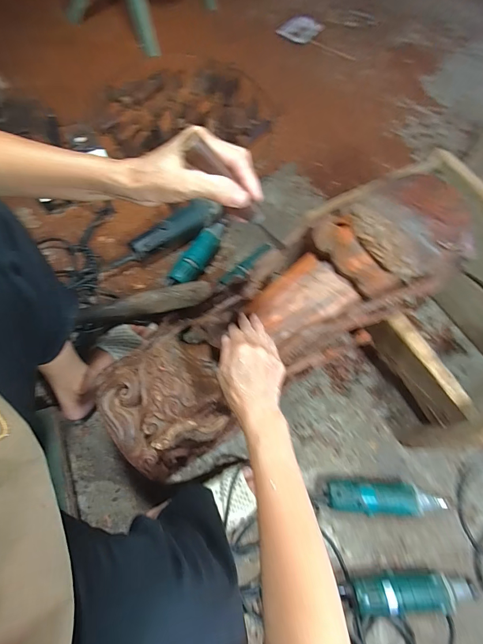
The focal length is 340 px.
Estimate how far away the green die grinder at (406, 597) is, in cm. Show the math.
Opposite edges: (340, 596), (474, 591)
Actual span ≈ 21.8 cm
Span in pixels = √((474 - 340)² + (596 - 591)²) = 134 px
Depth = focal length × actual span / span in pixels = 340 × 21.8 / 134 = 55.3 cm
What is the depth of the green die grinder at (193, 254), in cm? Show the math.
Opposite edges: (220, 221), (175, 284)
Actual span ≈ 18.0 cm
Span in pixels = √((220 - 175)² + (284 - 221)²) = 77 px
Depth = focal length × actual span / span in pixels = 340 × 18.0 / 77 = 79.5 cm
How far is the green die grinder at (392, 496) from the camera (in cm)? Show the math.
Opposite edges: (321, 494), (448, 505)
Actual span ≈ 22.5 cm
Span in pixels = √((448 - 321)² + (505 - 494)²) = 127 px
Depth = focal length × actual span / span in pixels = 340 × 22.5 / 127 = 60.2 cm
